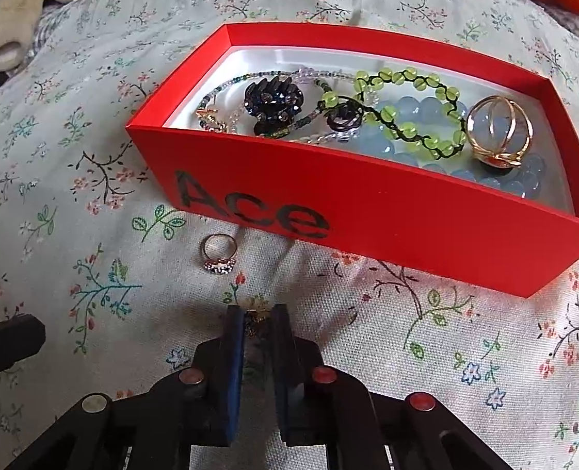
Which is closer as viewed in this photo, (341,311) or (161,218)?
(341,311)

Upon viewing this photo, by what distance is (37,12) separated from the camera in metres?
0.44

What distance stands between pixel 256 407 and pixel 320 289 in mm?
52

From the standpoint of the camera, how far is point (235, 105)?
141 mm

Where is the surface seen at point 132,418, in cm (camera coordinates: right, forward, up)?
(-3.7, 6.2, -4.6)

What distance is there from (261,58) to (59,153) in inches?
6.27

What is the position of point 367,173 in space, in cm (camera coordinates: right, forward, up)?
(2.3, 8.9, 1.8)

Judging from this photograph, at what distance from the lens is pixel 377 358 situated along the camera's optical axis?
0.352 ft

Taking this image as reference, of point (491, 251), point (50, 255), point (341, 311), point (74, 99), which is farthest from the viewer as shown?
point (74, 99)

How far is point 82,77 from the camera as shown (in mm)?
240

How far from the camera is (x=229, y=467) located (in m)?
0.09

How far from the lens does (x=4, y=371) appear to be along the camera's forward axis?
0.345 ft

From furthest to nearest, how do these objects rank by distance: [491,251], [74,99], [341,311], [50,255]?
[74,99]
[50,255]
[341,311]
[491,251]

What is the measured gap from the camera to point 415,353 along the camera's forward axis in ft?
0.35

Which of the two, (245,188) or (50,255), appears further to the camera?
(50,255)

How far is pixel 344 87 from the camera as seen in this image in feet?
0.44

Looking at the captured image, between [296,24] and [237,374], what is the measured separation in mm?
158

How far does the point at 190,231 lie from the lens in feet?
0.49

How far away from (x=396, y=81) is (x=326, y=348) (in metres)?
0.11

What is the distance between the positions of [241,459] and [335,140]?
0.12 metres

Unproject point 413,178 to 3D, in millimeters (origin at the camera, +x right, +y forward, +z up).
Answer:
(35, 84, 16)

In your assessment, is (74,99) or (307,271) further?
(74,99)

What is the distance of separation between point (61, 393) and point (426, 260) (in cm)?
16.8
